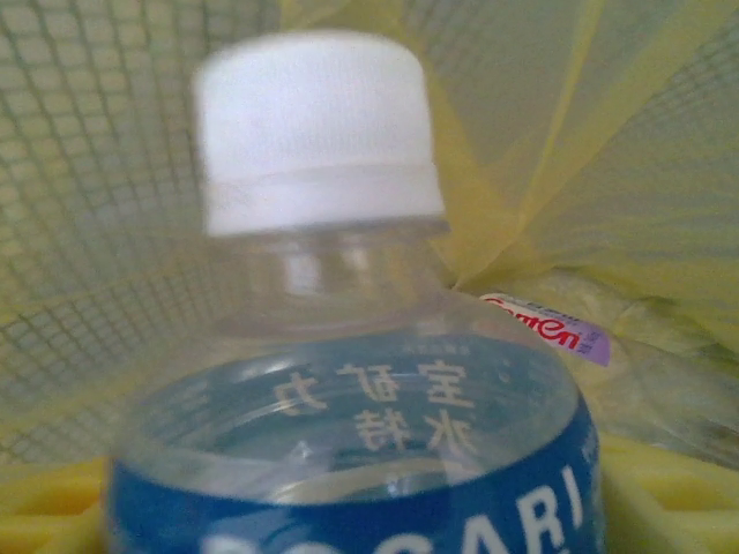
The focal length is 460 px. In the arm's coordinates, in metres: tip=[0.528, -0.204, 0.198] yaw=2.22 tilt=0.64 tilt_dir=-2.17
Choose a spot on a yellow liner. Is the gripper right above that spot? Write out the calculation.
Yellow liner: at (647, 139)
Where the gripper would land: (369, 446)
Error right in the image ≈ 0.059 m
Error up in the image ≈ 0.061 m
Image right, in the arm's axes = (cos(yaw), sin(yaw)) = (cos(2.22), sin(2.22)) = (-0.605, 0.797)
Image up, in the arm's axes = (-sin(yaw), cos(yaw)) = (-0.797, -0.605)
Move = error right · image right + error up · image up = 0.059 · (-0.605, 0.797) + 0.061 · (-0.797, -0.605) = (-0.084, 0.010) m
Target = tip + move = (0.528, -0.204) + (-0.084, 0.010) = (0.444, -0.194) m
Length of the move = √((-0.084)² + 0.010²) = 0.085 m
Lined up (within 0.02 m)? 0.085 ≥ 0.02, so no
